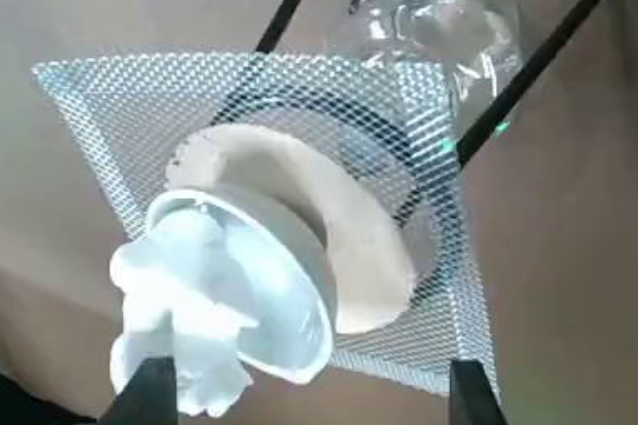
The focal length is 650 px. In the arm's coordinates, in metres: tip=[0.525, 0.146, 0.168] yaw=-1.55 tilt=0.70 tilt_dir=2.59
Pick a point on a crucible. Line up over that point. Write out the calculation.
Crucible: pixel (290, 282)
Where the gripper would land: (338, 341)
Gap right in the picture ≈ -0.014 m
Gap up in the picture ≈ 0.014 m
Picture right, in the arm's axes = (cos(yaw), sin(yaw)) = (cos(-1.55), sin(-1.55)) = (0.021, -1.000)
Picture up, in the arm's axes = (-sin(yaw), cos(yaw)) = (1.000, 0.021)
Move = gap right * picture right + gap up * picture up = -0.014 * (0.021, -1.000) + 0.014 * (1.000, 0.021) = (0.014, 0.014) m
New position = tip + move = (0.525, 0.146) + (0.014, 0.014) = (0.539, 0.160) m
Distance to move = sqrt(0.014^2 + 0.014^2) = 0.01980 m
Lined up before the move (within 0.02 m)? 0.01980 < 0.02, so yes
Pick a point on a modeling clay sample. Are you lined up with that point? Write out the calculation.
Modeling clay sample: pixel (187, 320)
Where the gripper would land: (338, 341)
Gap right in the picture ≈ -0.032 m
Gap up in the picture ≈ 0.013 m
Picture right, in the arm's axes = (cos(yaw), sin(yaw)) = (cos(-1.55), sin(-1.55)) = (0.021, -1.000)
Picture up, in the arm's axes = (-sin(yaw), cos(yaw)) = (1.000, 0.021)
Move = gap right * picture right + gap up * picture up = -0.032 * (0.021, -1.000) + 0.013 * (1.000, 0.021) = (0.012, 0.032) m
New position = tip + move = (0.525, 0.146) + (0.012, 0.032) = (0.537, 0.178) m
Distance to move = sqrt(0.012^2 + 0.032^2) = 0.034 m
Lined up (within 0.02 m)? 0.034 >= 0.02, so no
